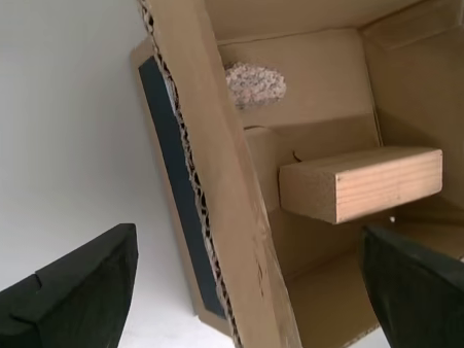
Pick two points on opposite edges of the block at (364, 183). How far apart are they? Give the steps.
True size ≈ 13.4 cm
Edges: (281, 199), (442, 169)
Size in pixels = √((442 - 281)² + (199 - 169)²) = 164 px
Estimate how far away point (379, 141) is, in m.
0.387
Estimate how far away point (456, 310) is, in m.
0.069
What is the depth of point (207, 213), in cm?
11.6
